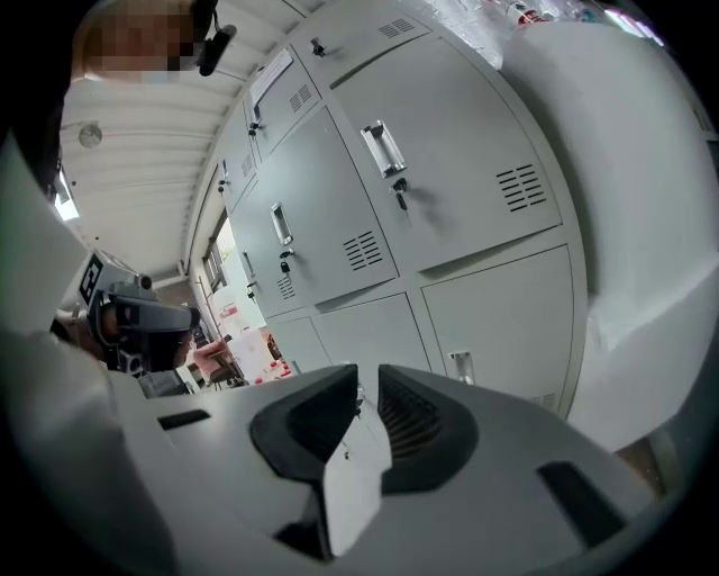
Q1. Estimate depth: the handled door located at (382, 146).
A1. 24.3 centimeters.

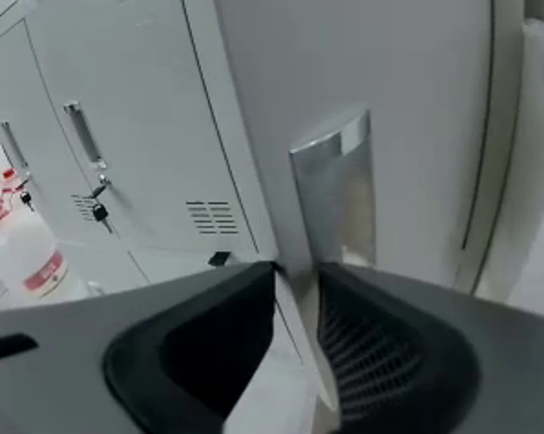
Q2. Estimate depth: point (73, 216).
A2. 51.8 centimeters.

